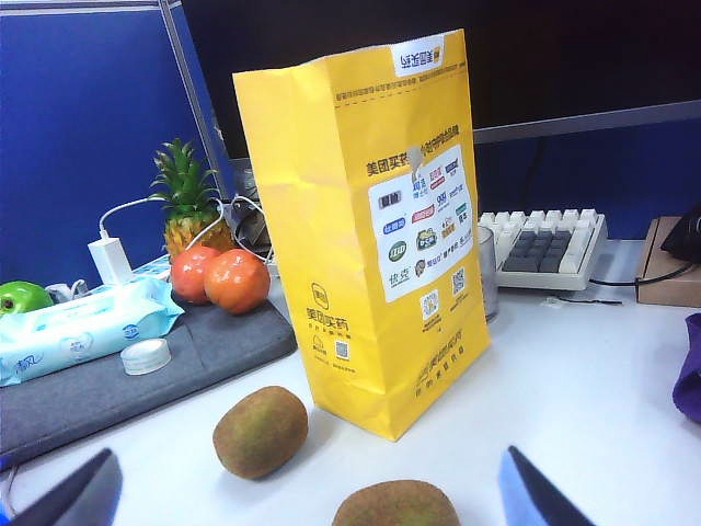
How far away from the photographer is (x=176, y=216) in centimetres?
74.7

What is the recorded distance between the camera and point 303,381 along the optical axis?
1.594 feet

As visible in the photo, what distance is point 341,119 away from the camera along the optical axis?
0.29 metres

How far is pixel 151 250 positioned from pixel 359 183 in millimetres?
685

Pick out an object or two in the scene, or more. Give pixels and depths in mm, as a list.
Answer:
- kiwifruit (397, 505): 266 mm

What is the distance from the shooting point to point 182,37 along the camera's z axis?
0.88 m

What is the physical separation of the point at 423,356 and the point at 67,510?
0.33 metres

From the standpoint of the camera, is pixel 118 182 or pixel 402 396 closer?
pixel 402 396

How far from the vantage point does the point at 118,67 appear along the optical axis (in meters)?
0.82

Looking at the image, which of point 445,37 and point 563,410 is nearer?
point 445,37

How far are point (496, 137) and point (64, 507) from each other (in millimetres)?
517

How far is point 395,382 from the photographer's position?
37.2cm

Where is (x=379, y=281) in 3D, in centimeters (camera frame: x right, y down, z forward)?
(1.6, 1.4, 34.2)

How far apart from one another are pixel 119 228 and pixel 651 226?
2.586ft

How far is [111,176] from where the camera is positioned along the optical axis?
2.705ft

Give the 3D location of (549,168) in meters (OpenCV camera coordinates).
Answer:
(0.245, -0.119, 0.636)

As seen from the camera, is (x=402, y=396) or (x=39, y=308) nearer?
(x=402, y=396)

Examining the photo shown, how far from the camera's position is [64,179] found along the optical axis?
2.528 ft
